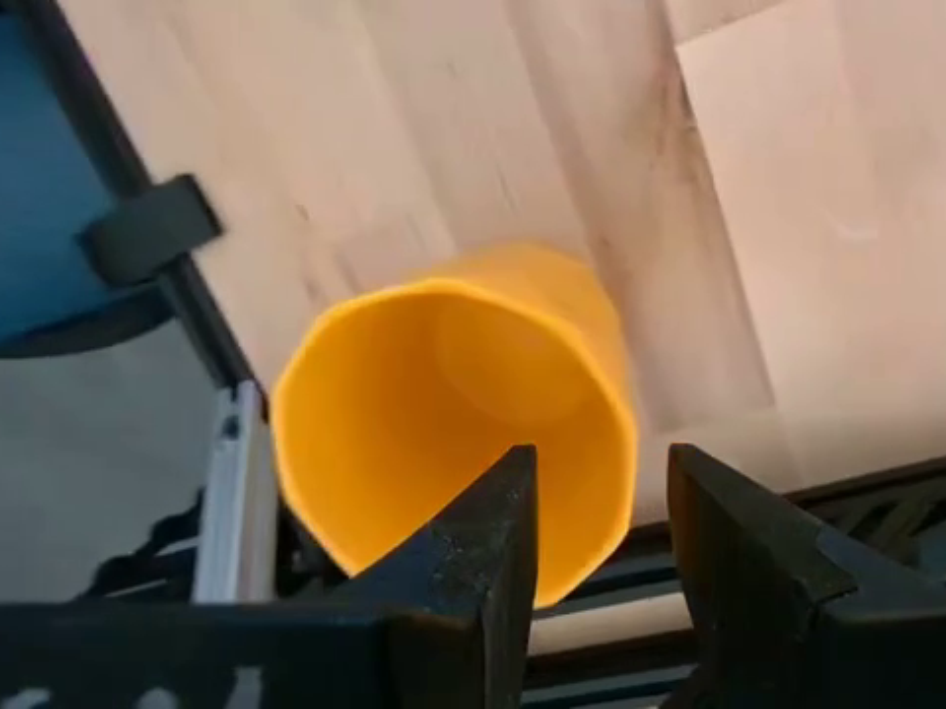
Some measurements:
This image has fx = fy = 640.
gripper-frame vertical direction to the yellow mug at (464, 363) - Down.
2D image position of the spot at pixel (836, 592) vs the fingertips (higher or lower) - Lower.
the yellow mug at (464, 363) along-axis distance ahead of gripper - 12.3 cm.
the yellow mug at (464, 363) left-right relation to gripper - Left.
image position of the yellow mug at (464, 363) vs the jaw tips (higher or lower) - Higher.
